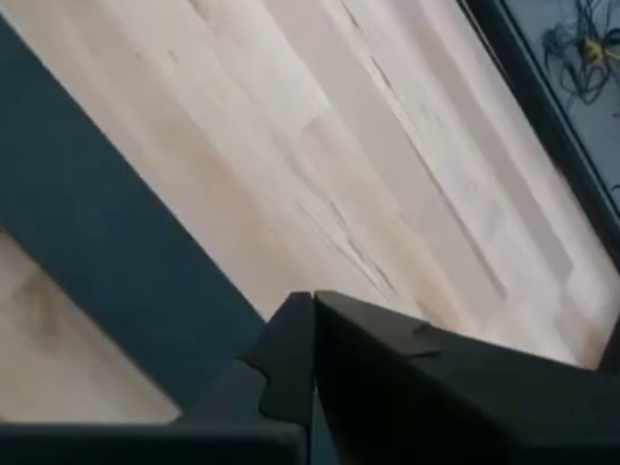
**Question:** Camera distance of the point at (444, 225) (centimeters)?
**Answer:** 38.4 centimeters

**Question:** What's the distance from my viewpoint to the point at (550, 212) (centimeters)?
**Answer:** 46.9 centimeters

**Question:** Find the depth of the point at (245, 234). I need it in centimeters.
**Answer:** 28.6 centimeters

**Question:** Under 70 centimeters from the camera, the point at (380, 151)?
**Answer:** Yes

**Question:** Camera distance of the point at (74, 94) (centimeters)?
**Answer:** 23.8 centimeters

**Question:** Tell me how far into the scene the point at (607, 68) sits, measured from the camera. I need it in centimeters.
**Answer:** 257.3 centimeters

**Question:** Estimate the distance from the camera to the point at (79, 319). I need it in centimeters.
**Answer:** 22.9 centimeters

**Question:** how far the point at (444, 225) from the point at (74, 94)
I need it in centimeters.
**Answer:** 25.8 centimeters

